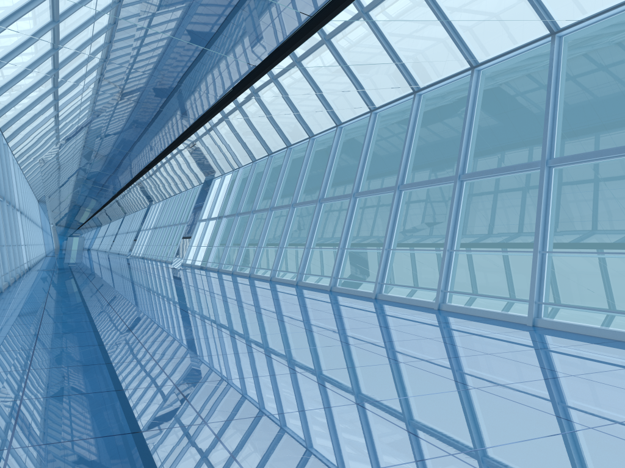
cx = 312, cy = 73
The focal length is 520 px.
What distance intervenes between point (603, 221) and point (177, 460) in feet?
190

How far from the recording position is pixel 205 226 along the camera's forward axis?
2340 cm

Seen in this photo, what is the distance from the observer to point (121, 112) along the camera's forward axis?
38.6 ft

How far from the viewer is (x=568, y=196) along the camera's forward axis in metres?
50.8

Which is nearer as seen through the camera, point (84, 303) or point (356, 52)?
point (356, 52)

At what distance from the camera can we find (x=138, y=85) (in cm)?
970

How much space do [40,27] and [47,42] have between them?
24.4 inches

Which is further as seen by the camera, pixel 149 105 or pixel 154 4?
pixel 149 105

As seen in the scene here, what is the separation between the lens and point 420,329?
6531 mm

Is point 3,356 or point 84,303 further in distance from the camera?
point 84,303

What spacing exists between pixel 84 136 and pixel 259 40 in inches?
405

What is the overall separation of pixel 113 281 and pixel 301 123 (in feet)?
23.2

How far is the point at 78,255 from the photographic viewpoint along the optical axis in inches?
1963

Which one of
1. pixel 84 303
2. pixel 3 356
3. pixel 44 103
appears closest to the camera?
pixel 3 356

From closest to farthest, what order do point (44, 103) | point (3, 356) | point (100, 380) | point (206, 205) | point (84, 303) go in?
1. point (100, 380)
2. point (3, 356)
3. point (84, 303)
4. point (44, 103)
5. point (206, 205)

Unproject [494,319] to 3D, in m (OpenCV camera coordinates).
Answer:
(2.63, 3.57, 7.47)

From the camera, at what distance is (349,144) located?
41.0 meters

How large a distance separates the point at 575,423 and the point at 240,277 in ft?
49.2

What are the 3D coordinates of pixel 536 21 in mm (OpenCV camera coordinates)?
(3389, -790, 7807)

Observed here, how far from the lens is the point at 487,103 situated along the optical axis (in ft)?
168

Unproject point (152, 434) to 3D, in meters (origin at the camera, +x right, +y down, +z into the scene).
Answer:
(-0.88, 1.99, 2.83)

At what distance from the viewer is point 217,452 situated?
260cm

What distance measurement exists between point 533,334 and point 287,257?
2857 cm
